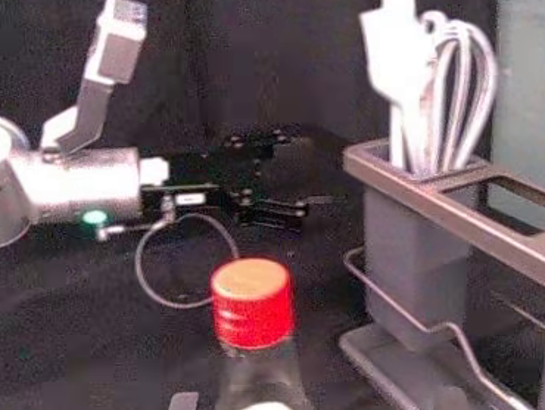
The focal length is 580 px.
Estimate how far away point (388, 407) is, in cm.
38.5
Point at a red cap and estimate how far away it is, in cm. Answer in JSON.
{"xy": [254, 319], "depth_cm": 20.9}
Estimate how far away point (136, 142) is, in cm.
88.5
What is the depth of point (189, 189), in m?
0.454
